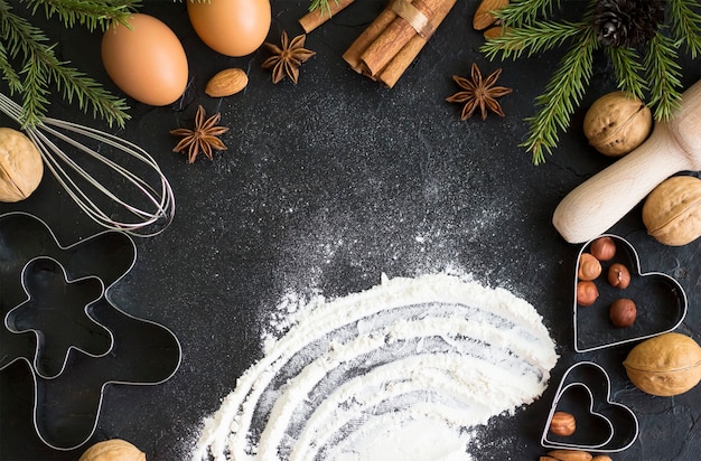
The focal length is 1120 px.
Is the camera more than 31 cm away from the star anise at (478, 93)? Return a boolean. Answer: true
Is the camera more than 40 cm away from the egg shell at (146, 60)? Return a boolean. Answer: true
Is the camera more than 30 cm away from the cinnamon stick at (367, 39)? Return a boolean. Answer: true
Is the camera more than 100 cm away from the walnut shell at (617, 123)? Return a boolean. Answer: false
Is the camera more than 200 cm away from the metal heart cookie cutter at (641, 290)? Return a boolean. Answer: false
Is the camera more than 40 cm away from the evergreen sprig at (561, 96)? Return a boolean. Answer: true
